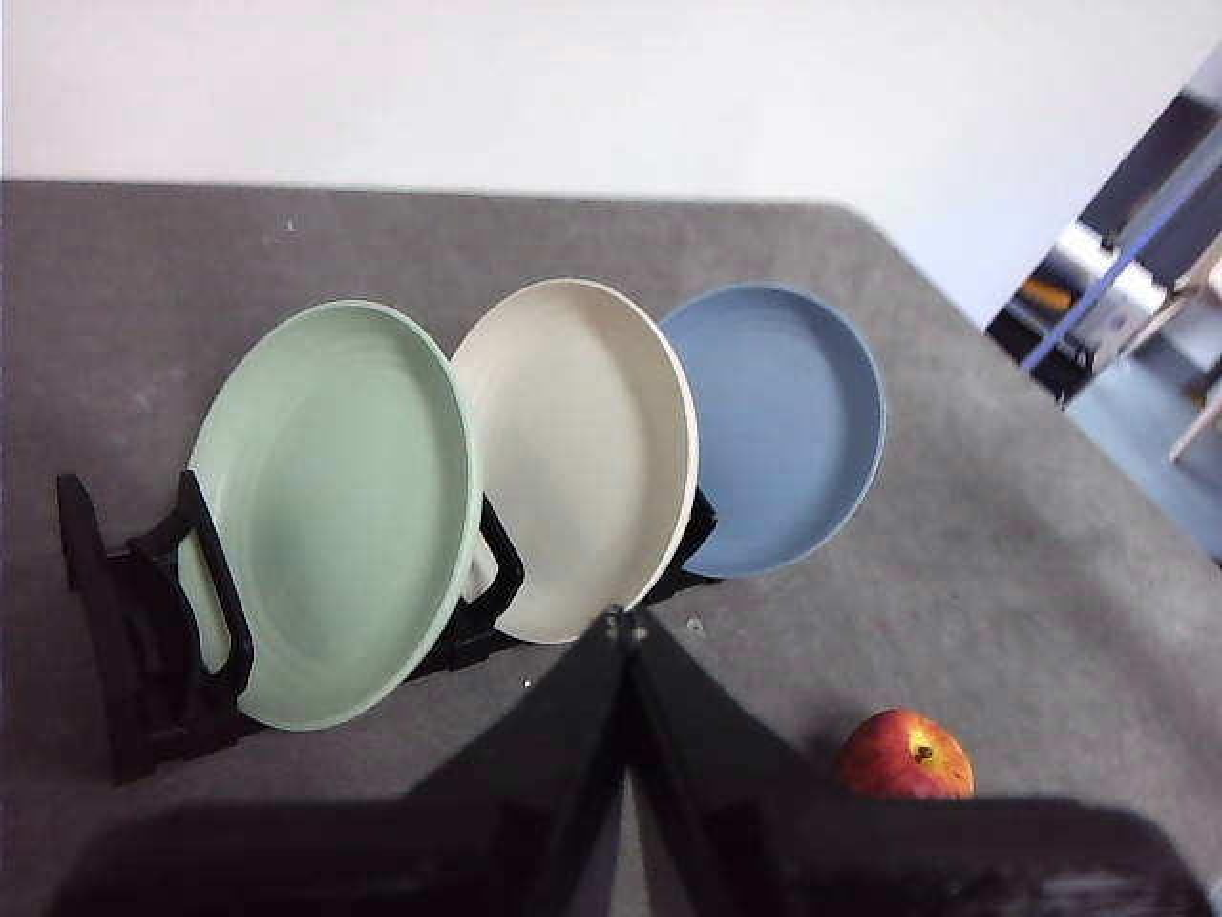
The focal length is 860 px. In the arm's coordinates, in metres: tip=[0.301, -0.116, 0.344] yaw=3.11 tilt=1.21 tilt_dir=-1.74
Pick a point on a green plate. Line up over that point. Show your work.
Green plate: at (335, 505)
Going straight down, the gripper lands: below the image
Error right in the image ~ -0.067 m
Error up in the image ~ 0.213 m
Image right, in the arm's axes = (cos(yaw), sin(yaw)) = (cos(3.11), sin(3.11)) = (-1.000, 0.032)
Image up, in the arm's axes = (-sin(yaw), cos(yaw)) = (-0.032, -1.000)
Move = error right * image right + error up * image up = -0.067 * (-1.000, 0.032) + 0.213 * (-0.032, -1.000) = (0.060, -0.215) m
New position = tip + move = (0.301, -0.116) + (0.060, -0.215) = (0.361, -0.331) m
Length of the move = sqrt(0.060**2 + (-0.215)**2) = 0.223 m
Already lined up (within 0.02 m)? 0.223 >= 0.02, so no
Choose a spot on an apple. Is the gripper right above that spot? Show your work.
Apple: at (907, 759)
Going straight down, the gripper lands: below the image
Error right in the image ~ 0.258 m
Error up in the image ~ 0.159 m
Image right, in the arm's axes = (cos(yaw), sin(yaw)) = (cos(3.11), sin(3.11)) = (-1.000, 0.032)
Image up, in the arm's axes = (-sin(yaw), cos(yaw)) = (-0.032, -1.000)
Move = error right * image right + error up * image up = 0.258 * (-1.000, 0.032) + 0.159 * (-0.032, -1.000) = (-0.263, -0.151) m
New position = tip + move = (0.301, -0.116) + (-0.263, -0.151) = (0.038, -0.267) m
Length of the move = sqrt((-0.263)**2 + (-0.151)**2) = 0.303 m
Lined up (within 0.02 m)? 0.303 >= 0.02, so no
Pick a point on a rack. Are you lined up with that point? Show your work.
Rack: at (134, 633)
Going straight down, the gripper lands: below the image
Error right in the image ~ -0.142 m
Error up in the image ~ 0.173 m
Image right, in the arm's axes = (cos(yaw), sin(yaw)) = (cos(3.11), sin(3.11)) = (-1.000, 0.032)
Image up, in the arm's axes = (-sin(yaw), cos(yaw)) = (-0.032, -1.000)
Move = error right * image right + error up * image up = -0.142 * (-1.000, 0.032) + 0.173 * (-0.032, -1.000) = (0.136, -0.178) m
New position = tip + move = (0.301, -0.116) + (0.136, -0.178) = (0.437, -0.294) m
Length of the move = sqrt(0.136**2 + (-0.178)**2) = 0.224 m
Lined up (within 0.02 m)? 0.224 >= 0.02, so no
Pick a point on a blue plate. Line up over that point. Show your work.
Blue plate: at (774, 426)
Going straight down, the gripper lands: below the image
Error right in the image ~ 0.178 m
Error up in the image ~ 0.348 m
Image right, in the arm's axes = (cos(yaw), sin(yaw)) = (cos(3.11), sin(3.11)) = (-1.000, 0.032)
Image up, in the arm's axes = (-sin(yaw), cos(yaw)) = (-0.032, -1.000)
Move = error right * image right + error up * image up = 0.178 * (-1.000, 0.032) + 0.348 * (-0.032, -1.000) = (-0.189, -0.342) m
New position = tip + move = (0.301, -0.116) + (-0.189, -0.342) = (0.112, -0.458) m
Length of the move = sqrt((-0.189)**2 + (-0.342)**2) = 0.391 m
Already lined up (within 0.02 m)? 0.391 >= 0.02, so no
